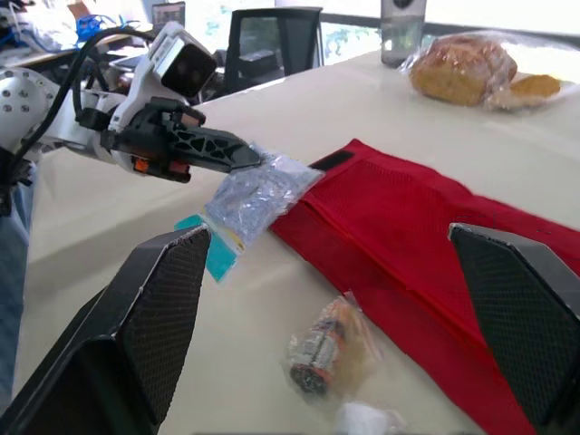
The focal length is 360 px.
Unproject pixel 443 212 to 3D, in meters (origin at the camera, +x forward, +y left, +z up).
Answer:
(0.325, -0.140, 0.005)

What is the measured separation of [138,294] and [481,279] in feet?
0.255

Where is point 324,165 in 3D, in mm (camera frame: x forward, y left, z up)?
(436, -40, 65)

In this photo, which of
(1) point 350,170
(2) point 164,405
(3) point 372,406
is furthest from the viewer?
(1) point 350,170

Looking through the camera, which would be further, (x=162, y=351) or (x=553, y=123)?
(x=553, y=123)

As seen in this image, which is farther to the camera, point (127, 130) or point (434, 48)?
point (434, 48)

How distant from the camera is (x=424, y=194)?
0.348 m

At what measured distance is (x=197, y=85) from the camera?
300 millimetres

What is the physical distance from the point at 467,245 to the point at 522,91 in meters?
0.499

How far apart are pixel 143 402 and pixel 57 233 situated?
42.7 cm

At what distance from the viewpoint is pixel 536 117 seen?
18.48 inches

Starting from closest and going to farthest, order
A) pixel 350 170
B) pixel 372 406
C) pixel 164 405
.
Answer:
1. pixel 164 405
2. pixel 372 406
3. pixel 350 170

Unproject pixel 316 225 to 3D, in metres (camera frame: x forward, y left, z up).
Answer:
(0.345, -0.024, -0.007)

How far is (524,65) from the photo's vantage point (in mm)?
534

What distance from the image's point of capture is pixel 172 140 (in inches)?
11.14

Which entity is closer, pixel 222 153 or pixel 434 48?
pixel 222 153

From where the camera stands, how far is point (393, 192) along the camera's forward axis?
0.360 m

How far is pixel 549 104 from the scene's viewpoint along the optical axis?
0.485m

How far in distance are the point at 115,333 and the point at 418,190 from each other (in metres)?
0.340

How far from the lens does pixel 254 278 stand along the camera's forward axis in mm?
315

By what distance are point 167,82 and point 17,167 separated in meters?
0.167

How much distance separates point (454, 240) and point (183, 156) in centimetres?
23.4

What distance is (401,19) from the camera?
0.649 meters
